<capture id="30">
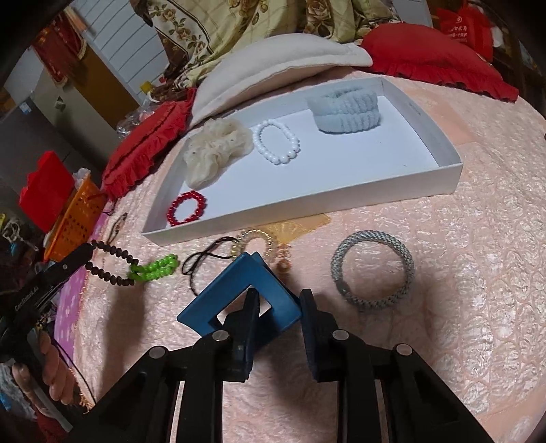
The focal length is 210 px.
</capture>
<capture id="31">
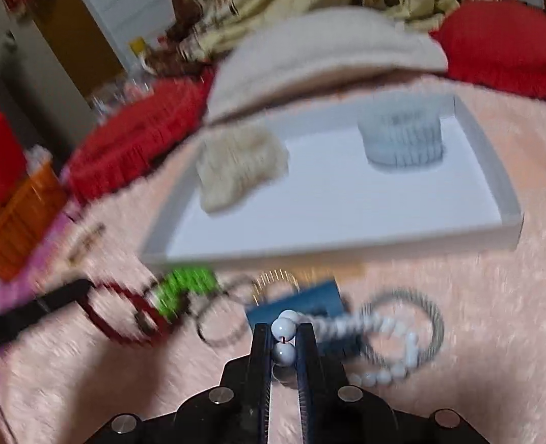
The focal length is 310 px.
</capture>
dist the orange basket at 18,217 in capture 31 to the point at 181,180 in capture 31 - 46.1 centimetres
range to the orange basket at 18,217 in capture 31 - 51.5 centimetres
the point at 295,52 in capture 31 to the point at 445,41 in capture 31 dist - 25.3 centimetres
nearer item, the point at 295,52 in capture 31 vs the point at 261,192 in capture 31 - The point at 261,192 in capture 31
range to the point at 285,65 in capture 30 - 28.3 centimetres
